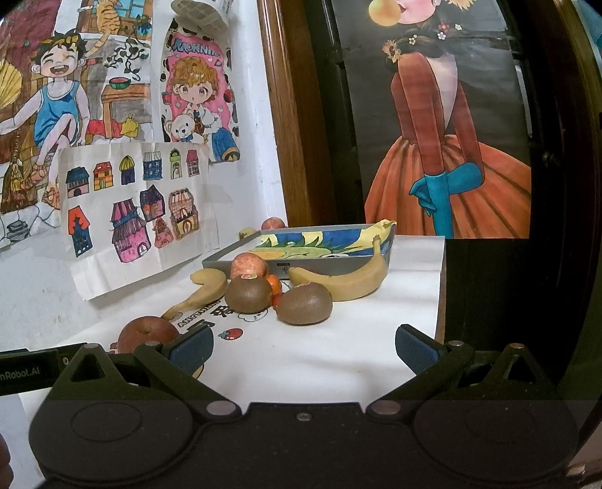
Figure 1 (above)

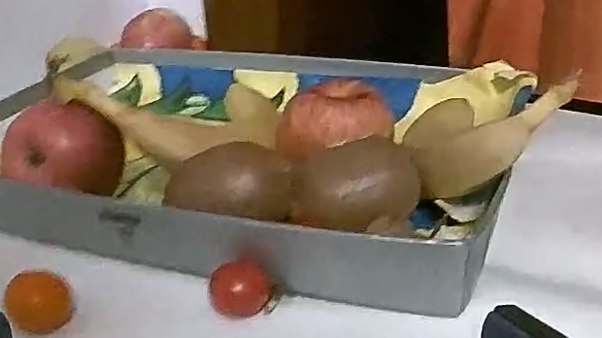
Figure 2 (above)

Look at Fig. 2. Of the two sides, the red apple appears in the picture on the left.
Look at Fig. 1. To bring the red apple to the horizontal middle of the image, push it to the right.
